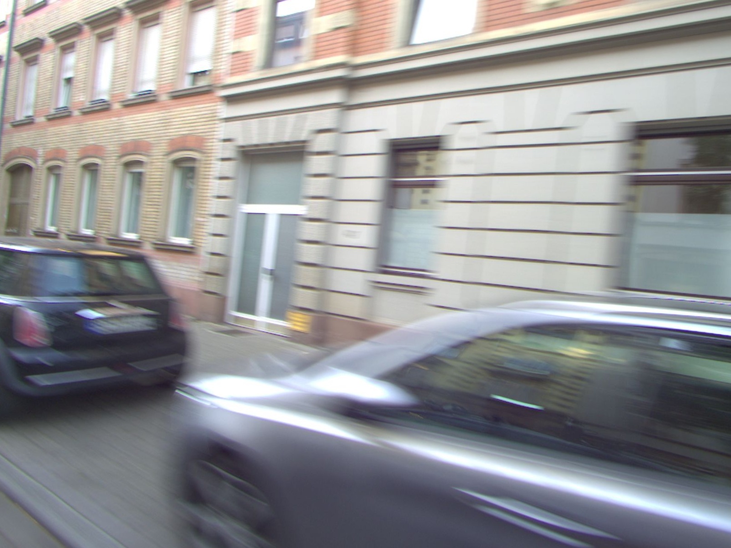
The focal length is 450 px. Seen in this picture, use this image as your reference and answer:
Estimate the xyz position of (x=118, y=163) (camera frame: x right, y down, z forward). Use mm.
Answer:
(-6185, -2655, 11851)

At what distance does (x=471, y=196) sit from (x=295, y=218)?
11.3 feet

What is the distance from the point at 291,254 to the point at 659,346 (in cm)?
744

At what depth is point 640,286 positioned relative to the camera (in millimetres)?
5342

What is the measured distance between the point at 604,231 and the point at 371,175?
3.64 metres

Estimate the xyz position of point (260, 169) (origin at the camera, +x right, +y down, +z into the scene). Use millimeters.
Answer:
(-2054, -1974, 9099)

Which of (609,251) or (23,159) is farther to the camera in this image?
(23,159)

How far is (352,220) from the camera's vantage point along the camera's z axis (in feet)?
24.7

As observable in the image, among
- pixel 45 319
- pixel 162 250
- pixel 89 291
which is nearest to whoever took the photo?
pixel 45 319

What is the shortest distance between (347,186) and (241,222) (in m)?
2.77

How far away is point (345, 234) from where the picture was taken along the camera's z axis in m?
7.60

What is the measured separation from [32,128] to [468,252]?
1508 centimetres

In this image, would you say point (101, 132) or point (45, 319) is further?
point (101, 132)

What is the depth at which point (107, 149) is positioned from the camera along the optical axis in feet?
40.0

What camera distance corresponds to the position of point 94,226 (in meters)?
12.4

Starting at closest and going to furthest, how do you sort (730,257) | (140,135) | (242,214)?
(730,257), (242,214), (140,135)

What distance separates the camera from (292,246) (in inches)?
331

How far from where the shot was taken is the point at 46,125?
46.8ft

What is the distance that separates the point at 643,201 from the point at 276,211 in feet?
20.1

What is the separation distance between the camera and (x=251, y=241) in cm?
918

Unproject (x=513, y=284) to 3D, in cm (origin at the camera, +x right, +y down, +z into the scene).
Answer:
(199, 13, 592)

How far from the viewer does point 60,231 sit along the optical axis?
527 inches

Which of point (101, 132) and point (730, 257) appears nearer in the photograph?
point (730, 257)
